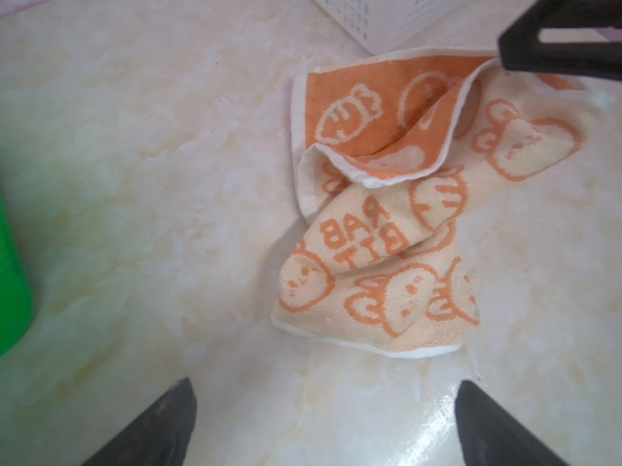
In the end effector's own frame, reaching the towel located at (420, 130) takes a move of 8.1 cm to the right, 6.5 cm up and 17.2 cm forward.
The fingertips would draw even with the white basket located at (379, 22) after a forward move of 26.5 cm.
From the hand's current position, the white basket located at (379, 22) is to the right.
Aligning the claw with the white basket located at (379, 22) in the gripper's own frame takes 6.0 cm to the right and 14.8 cm up.
